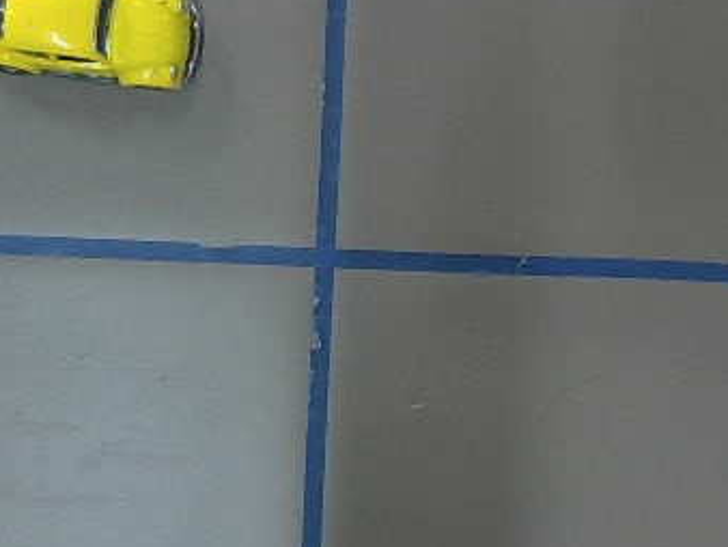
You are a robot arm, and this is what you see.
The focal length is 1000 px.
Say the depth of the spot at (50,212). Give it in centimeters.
49.8cm
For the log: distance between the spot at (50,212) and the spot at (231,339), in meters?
0.112m
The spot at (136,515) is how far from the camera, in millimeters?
506mm
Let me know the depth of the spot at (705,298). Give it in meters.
0.525m
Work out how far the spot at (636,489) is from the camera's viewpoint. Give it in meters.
0.526m
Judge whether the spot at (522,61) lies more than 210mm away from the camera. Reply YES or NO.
YES
